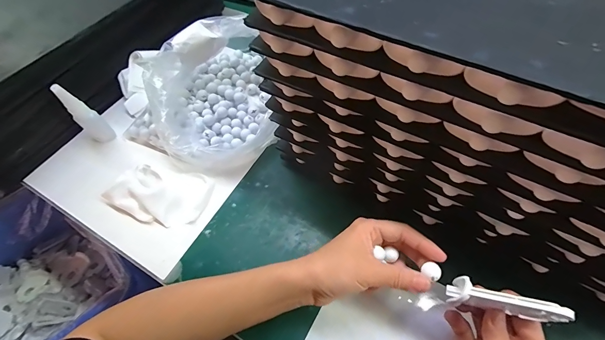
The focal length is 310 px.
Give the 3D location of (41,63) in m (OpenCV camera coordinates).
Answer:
(-0.346, -0.142, 0.415)

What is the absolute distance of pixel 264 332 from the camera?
0.329m

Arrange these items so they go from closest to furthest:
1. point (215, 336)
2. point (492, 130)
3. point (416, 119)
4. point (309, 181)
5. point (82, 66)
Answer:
point (492, 130) < point (416, 119) < point (215, 336) < point (309, 181) < point (82, 66)

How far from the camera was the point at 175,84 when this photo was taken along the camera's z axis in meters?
0.468

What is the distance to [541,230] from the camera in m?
0.289

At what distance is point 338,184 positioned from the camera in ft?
1.357

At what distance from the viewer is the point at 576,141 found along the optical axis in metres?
0.201

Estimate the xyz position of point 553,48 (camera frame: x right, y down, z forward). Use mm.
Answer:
(149, -72, 186)

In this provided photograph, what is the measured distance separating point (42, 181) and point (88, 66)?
0.609 feet

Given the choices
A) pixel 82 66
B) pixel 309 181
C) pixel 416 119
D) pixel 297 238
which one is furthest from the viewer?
pixel 82 66

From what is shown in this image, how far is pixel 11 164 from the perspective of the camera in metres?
0.433

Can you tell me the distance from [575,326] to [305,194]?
31.7cm

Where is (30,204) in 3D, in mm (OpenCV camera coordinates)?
(-675, 87, 778)

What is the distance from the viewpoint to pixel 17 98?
0.405m

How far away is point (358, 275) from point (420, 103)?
0.156m

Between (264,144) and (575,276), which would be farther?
(264,144)

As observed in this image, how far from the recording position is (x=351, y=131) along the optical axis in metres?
0.328

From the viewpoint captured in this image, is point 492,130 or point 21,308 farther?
point 21,308

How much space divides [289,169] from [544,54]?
1.022 feet

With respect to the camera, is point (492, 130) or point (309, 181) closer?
point (492, 130)

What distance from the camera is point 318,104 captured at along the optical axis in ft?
1.050

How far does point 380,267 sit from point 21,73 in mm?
492

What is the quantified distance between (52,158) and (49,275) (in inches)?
19.10
